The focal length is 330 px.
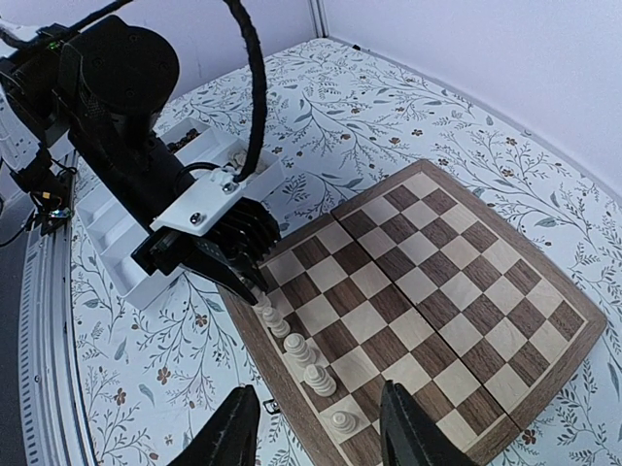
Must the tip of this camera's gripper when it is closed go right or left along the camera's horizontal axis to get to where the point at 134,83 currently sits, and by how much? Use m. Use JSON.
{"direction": "left", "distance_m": 0.095}

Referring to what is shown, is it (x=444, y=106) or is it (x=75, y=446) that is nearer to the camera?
(x=75, y=446)

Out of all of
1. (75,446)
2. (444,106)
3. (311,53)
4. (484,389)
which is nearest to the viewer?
(484,389)

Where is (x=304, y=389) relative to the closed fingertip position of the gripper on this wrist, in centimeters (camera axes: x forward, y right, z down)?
(15.6, -0.8, 7.8)

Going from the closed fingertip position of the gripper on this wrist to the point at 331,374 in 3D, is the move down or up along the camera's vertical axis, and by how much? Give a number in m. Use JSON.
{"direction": "down", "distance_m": 0.066}

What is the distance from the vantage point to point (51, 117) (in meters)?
0.174

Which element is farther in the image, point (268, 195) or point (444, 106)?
point (444, 106)

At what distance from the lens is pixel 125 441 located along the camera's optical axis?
25.6 cm

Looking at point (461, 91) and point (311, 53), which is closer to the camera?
point (461, 91)

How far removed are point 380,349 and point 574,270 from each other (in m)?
0.237

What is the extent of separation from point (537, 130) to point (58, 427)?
31.21 inches

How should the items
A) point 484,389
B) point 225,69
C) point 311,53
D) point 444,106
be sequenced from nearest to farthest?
1. point 484,389
2. point 444,106
3. point 311,53
4. point 225,69

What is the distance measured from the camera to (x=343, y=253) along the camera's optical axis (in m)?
0.324

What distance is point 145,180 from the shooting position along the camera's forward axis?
0.686 ft

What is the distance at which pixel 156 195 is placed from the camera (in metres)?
0.214

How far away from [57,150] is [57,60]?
0.704 meters

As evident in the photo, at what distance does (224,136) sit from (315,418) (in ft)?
1.401

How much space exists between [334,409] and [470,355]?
0.389ft

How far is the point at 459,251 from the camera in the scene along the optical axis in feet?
0.985

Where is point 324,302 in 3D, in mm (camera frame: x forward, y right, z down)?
(296, 11, 65)

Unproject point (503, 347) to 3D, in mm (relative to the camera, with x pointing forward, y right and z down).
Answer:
(235, 161, 98)

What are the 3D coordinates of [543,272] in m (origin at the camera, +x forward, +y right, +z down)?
(0.267, 0.225, 0.041)

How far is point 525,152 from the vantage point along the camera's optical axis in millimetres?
400

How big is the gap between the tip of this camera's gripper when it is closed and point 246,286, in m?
0.177

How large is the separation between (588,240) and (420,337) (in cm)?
25.1

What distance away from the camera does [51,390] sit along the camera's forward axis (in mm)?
298

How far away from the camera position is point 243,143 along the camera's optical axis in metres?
0.477
